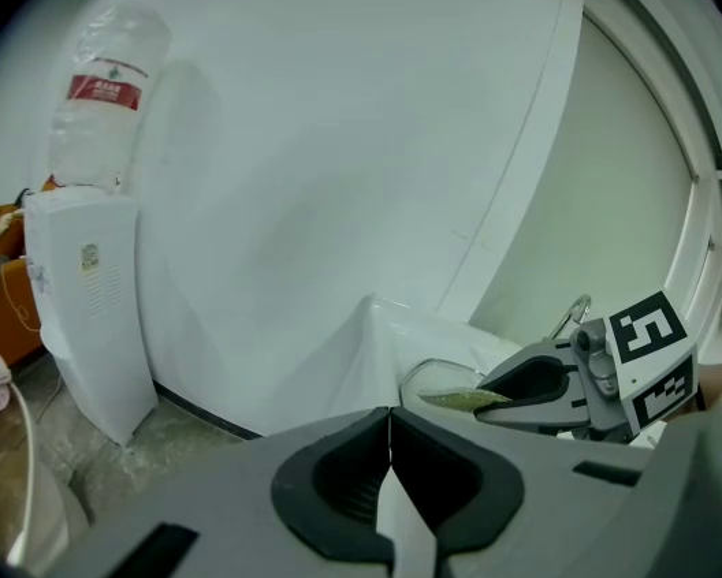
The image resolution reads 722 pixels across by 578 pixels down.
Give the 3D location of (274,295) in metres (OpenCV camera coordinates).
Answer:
(-0.219, 0.015, 0.509)

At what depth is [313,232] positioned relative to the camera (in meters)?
0.459

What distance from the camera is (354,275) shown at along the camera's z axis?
1.567ft

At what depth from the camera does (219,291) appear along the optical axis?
0.518 m

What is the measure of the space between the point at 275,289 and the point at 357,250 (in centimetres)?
22.5

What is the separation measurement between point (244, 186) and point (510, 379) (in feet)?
1.983

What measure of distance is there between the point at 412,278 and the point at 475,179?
0.268 meters

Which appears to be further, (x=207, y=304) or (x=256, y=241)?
(x=207, y=304)

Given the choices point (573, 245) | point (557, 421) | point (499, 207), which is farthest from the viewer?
point (573, 245)

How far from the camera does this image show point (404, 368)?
0.305m

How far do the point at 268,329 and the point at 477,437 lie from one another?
22.39 inches

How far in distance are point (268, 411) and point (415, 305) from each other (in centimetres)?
63.1

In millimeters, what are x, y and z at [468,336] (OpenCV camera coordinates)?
(275, 121, 476)

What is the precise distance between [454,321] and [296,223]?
0.447m

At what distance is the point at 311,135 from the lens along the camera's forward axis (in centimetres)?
39.8

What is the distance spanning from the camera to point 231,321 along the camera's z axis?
54.2 centimetres

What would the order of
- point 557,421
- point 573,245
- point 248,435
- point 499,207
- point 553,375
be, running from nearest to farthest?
point 557,421 → point 553,375 → point 499,207 → point 573,245 → point 248,435

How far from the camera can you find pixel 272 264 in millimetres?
486

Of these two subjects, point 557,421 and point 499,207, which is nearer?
point 557,421

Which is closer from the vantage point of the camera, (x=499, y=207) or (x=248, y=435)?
(x=499, y=207)

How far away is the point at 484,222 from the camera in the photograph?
41.6cm

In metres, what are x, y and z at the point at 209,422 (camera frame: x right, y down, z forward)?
(-0.692, 0.574, 0.712)

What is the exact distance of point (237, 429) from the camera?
70.0cm
